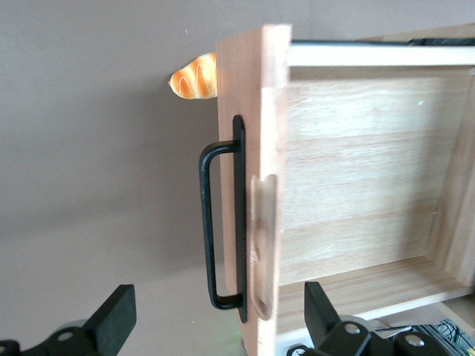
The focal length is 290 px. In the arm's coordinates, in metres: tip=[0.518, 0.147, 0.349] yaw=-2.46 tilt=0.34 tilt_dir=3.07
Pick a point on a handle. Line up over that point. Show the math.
Handle: pixel (209, 222)
Going straight down, the gripper lands at: (199, 210)
Offset right in the picture ≈ 0.007 m
Offset up in the picture ≈ -0.012 m
Picture right, in the arm's axes = (cos(yaw), sin(yaw)) = (cos(-2.46), sin(-2.46)) = (-0.777, -0.630)
Picture up, in the arm's axes = (-sin(yaw), cos(yaw)) = (0.630, -0.777)
Move = offset right × picture right + offset up × picture up = 0.007 × (-0.777, -0.630) + (-0.012) × (0.630, -0.777) = (-0.013, 0.005) m
New position = tip + move = (0.518, 0.147) + (-0.013, 0.005) = (0.505, 0.152) m
Distance to move = √((-0.013)² + 0.005²) = 0.014 m
Lined up before the move (within 0.02 m)? 0.014 < 0.02, so yes
